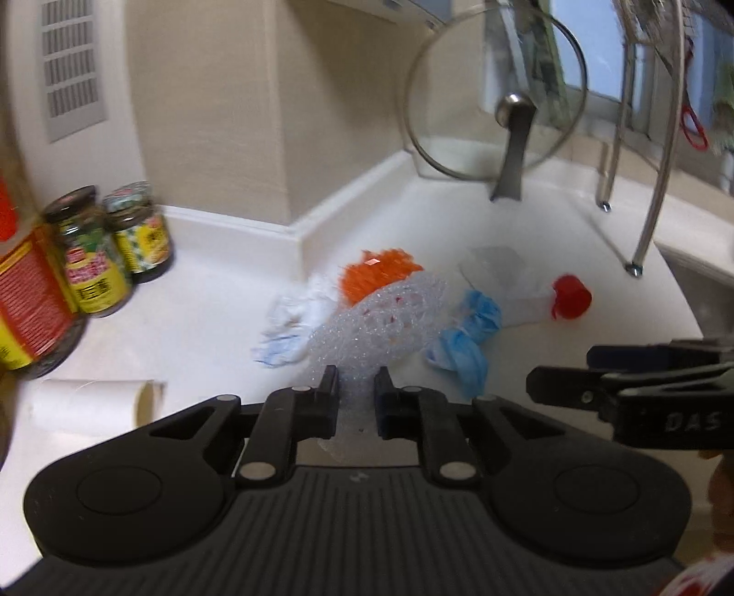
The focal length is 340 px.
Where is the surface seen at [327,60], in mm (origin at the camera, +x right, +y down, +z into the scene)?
(-28, -210, 261)

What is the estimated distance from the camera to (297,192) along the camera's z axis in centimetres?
28.6

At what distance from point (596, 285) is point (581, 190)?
334 mm

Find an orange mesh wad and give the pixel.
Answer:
(380, 272)

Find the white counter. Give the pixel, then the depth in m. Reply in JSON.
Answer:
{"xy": [206, 330], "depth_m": 0.271}

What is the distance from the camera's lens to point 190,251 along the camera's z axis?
0.355 m

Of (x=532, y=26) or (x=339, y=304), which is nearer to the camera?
(x=339, y=304)

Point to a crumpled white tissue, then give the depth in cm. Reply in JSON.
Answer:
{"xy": [288, 316], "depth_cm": 23.7}

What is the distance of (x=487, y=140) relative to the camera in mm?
583

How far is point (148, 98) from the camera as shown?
27.6 cm

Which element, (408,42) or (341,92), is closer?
(341,92)

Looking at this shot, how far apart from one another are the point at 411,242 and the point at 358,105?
167mm

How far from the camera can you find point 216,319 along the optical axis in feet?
0.928

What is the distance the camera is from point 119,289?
0.936 feet

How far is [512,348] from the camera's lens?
0.812 feet

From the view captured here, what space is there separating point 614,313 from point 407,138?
392 mm

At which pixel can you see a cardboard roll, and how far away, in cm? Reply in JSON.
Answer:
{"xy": [92, 404], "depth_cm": 16.9}

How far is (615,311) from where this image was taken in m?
0.279

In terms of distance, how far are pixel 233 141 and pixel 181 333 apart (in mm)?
172

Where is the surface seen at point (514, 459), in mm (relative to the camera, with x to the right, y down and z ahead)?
(33, 35, 60)

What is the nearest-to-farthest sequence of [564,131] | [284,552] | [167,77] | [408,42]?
1. [284,552]
2. [167,77]
3. [408,42]
4. [564,131]
